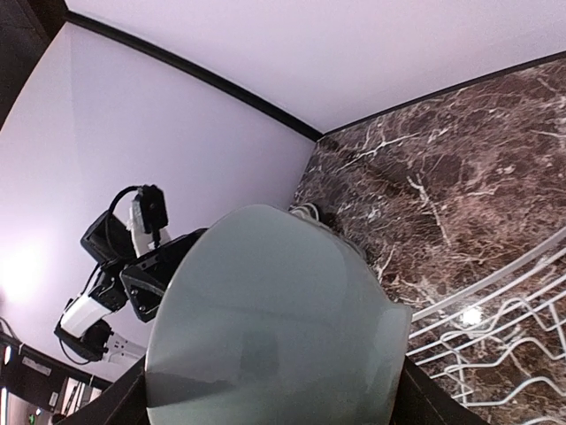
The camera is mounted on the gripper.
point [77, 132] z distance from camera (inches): 28.6
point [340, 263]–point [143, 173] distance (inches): 32.3
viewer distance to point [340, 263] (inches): 3.6
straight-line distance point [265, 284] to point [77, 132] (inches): 35.2
